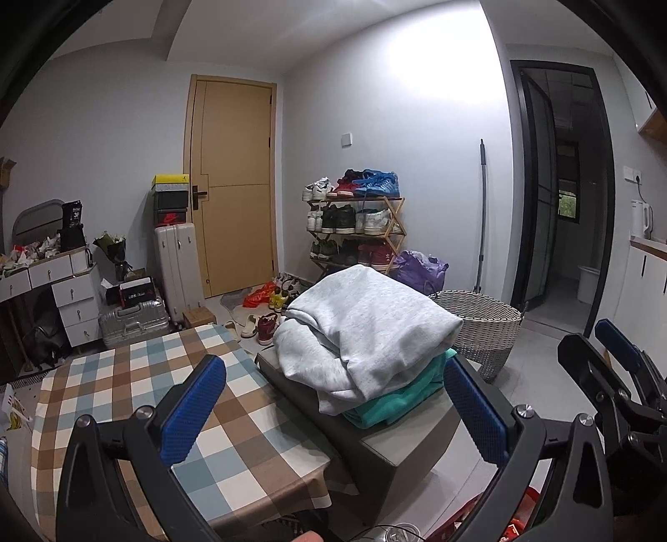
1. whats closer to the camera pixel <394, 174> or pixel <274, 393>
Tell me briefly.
Pixel <274, 393>, it seems.
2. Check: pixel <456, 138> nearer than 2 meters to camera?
yes
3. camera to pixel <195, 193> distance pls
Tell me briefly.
About 1.75 meters.
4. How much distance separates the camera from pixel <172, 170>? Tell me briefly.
Its depth is about 1.55 meters.
